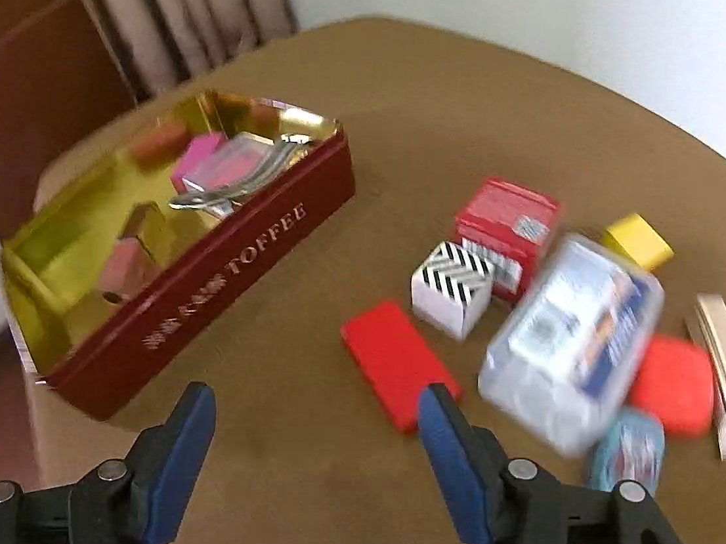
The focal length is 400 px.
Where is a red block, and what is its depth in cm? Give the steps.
Pixel: (398, 361)
Edges: (369, 384), (426, 342)
Size in pixels = √((426 - 369)² + (384 - 342)²) = 71 px
Real size ≈ 3.3 cm
Depth = focal length × real size / size in pixels = 400 × 3.3 / 71 = 18.6 cm
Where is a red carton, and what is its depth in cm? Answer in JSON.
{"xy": [505, 220], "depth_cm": 18.0}
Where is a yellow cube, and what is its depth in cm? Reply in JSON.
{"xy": [637, 240], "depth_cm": 17.2}
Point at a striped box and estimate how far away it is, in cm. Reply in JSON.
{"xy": [450, 292], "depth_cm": 18.1}
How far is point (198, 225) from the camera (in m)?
0.305
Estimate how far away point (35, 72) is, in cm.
75.3
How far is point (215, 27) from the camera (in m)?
0.804
